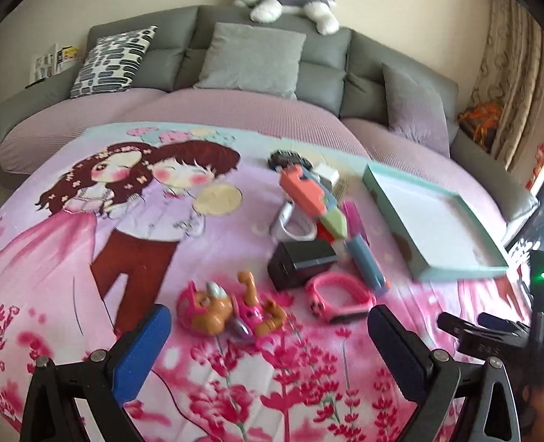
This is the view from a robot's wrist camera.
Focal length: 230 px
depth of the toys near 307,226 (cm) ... 27.0
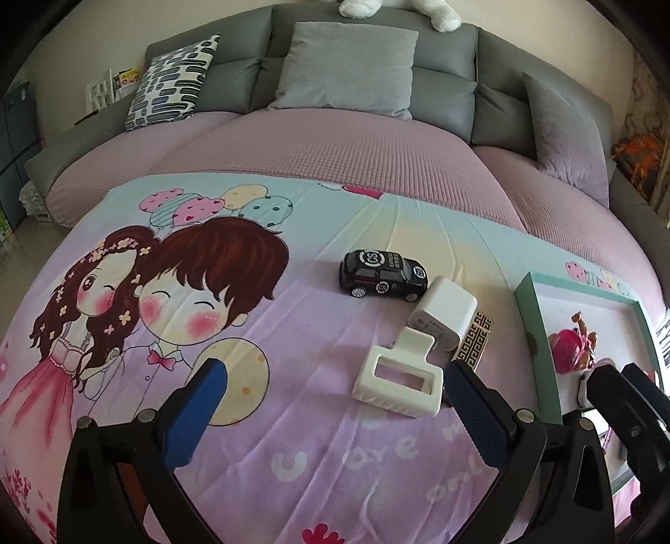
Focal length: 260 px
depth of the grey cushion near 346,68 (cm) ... 52.0
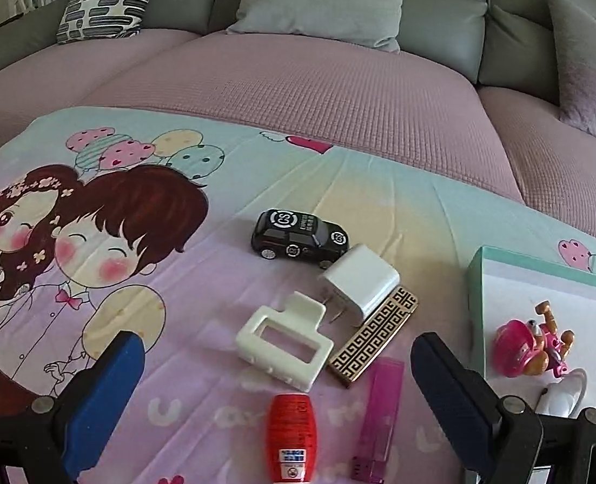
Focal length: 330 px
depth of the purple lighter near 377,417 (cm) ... 17.2
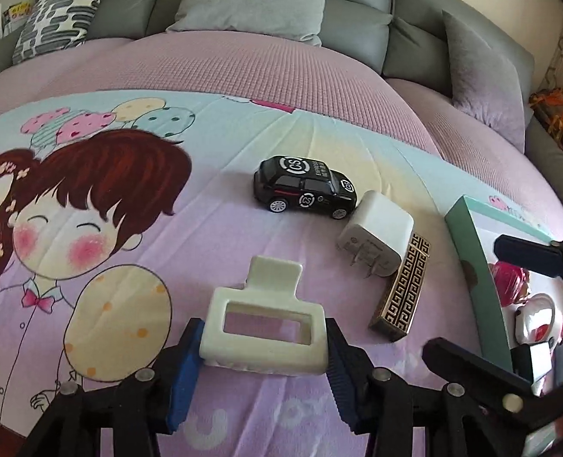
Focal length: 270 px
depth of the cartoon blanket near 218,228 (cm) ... 15.2
